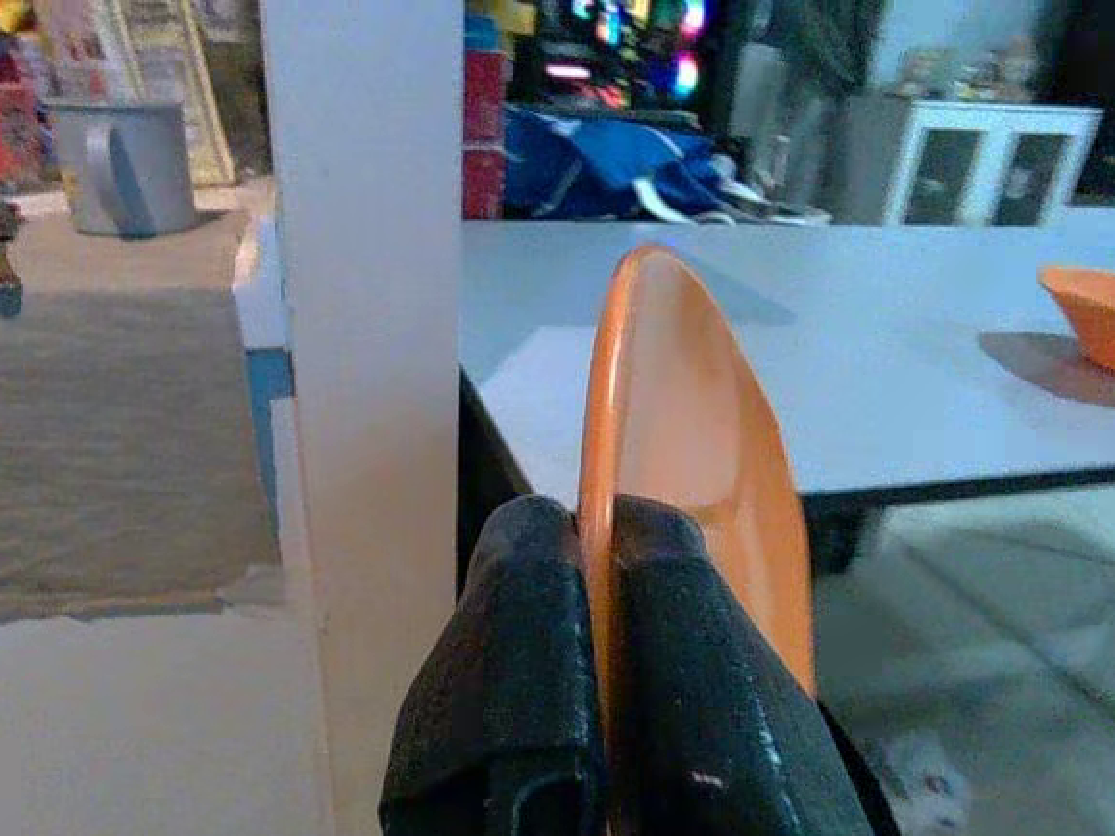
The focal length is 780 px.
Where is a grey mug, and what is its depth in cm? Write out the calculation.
Location: (122, 152)
Endpoints: (62, 174), (188, 155)
Apparent size = √((188 - 62)² + (174 - 155)²) = 127 px
Physical size ≈ 7.7 cm
Depth = focal length × physical size / apparent size = 780 × 7.7 / 127 = 47.3 cm
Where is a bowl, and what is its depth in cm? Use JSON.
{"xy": [1100, 325], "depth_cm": 57.6}
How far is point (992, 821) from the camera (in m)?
1.01
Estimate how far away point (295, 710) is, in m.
0.53
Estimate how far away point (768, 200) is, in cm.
118.9
